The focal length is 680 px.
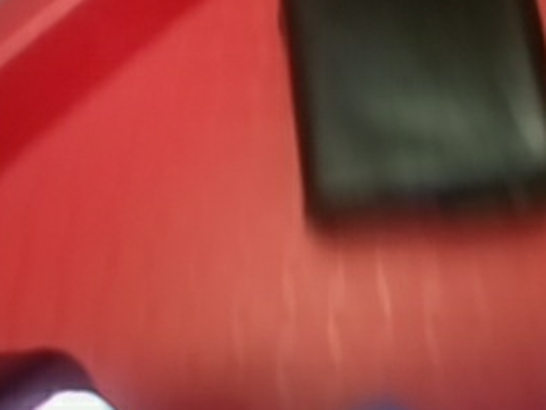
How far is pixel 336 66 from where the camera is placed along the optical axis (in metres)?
0.104

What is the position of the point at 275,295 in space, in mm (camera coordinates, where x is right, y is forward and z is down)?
(0, 119, 16)

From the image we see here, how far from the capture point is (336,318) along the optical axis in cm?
11.7

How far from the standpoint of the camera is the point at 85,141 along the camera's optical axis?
0.430ft

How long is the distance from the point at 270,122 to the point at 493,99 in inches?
1.73

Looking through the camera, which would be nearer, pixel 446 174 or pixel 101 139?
pixel 446 174

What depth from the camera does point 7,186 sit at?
0.131 metres

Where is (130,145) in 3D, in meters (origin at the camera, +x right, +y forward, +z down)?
(-0.026, 0.130, -0.011)

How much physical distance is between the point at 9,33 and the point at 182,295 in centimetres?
5.4

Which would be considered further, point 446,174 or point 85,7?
point 85,7

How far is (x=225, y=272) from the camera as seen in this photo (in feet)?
0.399

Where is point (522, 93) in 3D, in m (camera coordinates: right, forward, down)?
(0.038, 0.099, -0.017)

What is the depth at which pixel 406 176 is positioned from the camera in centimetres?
9.8

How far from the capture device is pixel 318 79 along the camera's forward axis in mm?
104

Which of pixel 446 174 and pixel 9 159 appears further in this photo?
pixel 9 159

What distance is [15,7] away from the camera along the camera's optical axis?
0.123m

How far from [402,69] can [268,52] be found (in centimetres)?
3.6

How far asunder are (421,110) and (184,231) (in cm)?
4.9

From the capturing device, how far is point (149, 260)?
12.4cm

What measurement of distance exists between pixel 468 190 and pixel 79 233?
0.229 feet
